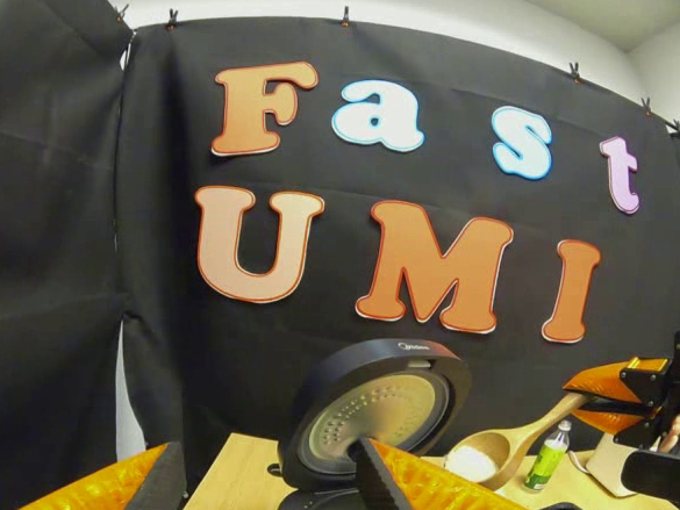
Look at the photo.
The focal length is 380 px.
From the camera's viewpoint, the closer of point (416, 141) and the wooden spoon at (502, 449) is the wooden spoon at (502, 449).
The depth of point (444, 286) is 894 mm.
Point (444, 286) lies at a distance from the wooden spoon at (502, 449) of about 604 mm.
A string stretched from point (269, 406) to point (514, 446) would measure 744 mm.
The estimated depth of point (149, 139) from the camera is 914 mm.
